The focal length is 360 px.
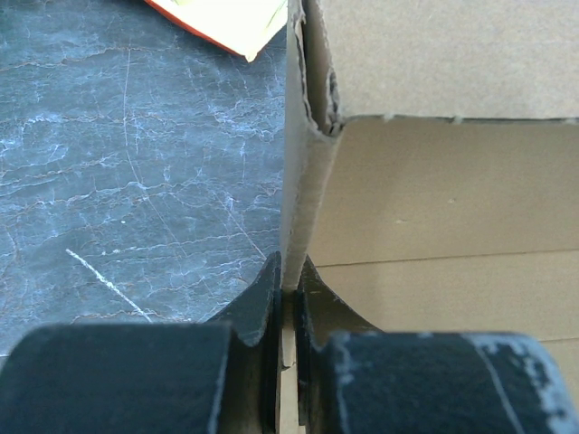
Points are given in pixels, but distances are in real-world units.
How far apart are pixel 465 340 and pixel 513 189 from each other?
168mm

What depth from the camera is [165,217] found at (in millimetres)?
229

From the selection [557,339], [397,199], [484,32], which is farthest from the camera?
[557,339]

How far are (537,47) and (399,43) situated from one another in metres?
0.030

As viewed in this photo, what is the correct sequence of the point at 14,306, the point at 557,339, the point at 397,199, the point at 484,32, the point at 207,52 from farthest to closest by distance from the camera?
the point at 207,52, the point at 557,339, the point at 14,306, the point at 397,199, the point at 484,32

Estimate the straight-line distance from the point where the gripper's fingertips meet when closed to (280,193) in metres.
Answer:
0.106

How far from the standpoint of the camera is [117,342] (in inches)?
1.31

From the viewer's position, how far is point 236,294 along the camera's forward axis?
0.221 metres

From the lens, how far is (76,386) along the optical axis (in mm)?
31

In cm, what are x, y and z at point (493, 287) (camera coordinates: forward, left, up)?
(23.6, -13.3, -4.7)

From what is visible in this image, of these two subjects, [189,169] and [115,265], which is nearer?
[115,265]

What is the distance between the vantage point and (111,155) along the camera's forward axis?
23.6cm

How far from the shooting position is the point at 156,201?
231 mm

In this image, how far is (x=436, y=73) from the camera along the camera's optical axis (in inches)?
2.64

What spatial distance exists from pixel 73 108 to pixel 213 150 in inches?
3.92

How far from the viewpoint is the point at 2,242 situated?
0.675 ft

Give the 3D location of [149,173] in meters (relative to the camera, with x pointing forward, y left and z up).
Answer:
(0.237, 0.097, 0.030)

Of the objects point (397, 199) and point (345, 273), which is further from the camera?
point (345, 273)

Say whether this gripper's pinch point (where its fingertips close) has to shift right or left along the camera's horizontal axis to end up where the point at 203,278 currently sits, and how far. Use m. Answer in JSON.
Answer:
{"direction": "left", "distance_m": 0.055}

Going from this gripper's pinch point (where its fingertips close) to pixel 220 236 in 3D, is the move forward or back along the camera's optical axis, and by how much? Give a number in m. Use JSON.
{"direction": "forward", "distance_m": 0.082}

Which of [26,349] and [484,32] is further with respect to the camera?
[484,32]

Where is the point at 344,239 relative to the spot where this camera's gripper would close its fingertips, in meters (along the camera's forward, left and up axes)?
(0.054, -0.030, 0.007)

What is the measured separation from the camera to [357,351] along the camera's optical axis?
40 millimetres

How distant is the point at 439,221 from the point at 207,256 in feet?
0.460

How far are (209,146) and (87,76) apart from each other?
0.102 m

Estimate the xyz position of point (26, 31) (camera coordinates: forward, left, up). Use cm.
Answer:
(25.4, 19.4, 13.5)

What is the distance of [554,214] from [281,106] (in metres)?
0.193
